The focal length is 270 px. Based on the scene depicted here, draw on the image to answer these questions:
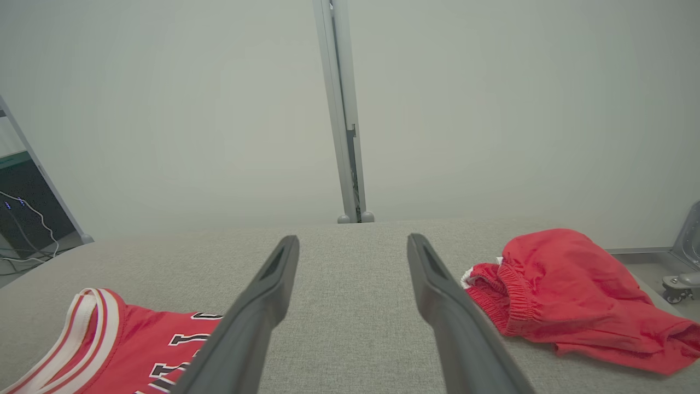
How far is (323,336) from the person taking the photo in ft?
0.917

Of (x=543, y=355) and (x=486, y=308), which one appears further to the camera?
(x=486, y=308)

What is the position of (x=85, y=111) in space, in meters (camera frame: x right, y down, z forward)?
(-0.764, -0.300, 0.746)

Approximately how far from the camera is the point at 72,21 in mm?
648

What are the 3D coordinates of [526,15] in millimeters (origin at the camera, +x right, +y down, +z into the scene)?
(390, -441, 573)

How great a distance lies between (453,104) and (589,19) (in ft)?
1.088

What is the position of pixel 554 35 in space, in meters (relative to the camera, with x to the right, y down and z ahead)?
(0.460, -0.404, 0.582)

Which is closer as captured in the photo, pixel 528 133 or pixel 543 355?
pixel 543 355

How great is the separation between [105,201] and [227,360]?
1130 millimetres

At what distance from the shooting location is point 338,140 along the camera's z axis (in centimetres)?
73.0

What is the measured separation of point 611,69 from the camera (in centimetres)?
59.5

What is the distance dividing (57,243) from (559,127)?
79.35 inches

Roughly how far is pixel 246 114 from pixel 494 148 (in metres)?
0.660

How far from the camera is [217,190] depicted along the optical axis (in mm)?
818

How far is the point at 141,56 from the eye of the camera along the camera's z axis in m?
0.677

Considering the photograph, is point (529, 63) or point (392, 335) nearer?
point (392, 335)

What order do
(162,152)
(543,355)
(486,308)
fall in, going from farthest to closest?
(162,152), (486,308), (543,355)

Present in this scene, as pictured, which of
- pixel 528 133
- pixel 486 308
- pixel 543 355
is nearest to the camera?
pixel 543 355

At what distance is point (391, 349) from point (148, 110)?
0.874 meters

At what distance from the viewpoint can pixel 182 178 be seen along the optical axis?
2.662 ft

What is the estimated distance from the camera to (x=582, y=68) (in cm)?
60.1

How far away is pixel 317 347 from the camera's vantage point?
0.270 meters

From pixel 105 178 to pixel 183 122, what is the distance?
0.357 m
